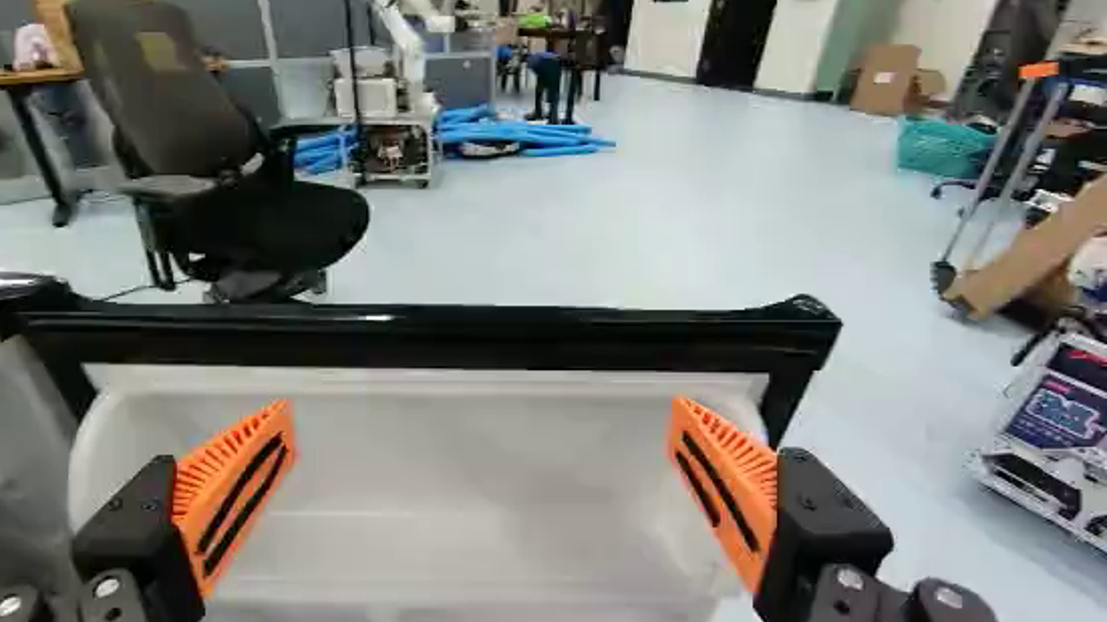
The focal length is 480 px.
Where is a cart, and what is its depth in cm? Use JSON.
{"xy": [397, 149], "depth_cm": 295.2}
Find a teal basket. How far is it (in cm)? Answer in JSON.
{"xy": [944, 145], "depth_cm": 313.5}
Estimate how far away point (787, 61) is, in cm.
592.1
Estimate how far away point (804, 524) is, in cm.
11.4
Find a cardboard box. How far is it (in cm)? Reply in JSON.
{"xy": [882, 79], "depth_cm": 504.7}
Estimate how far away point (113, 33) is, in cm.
111.0
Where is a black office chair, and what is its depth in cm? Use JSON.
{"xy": [178, 83], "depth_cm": 125.4}
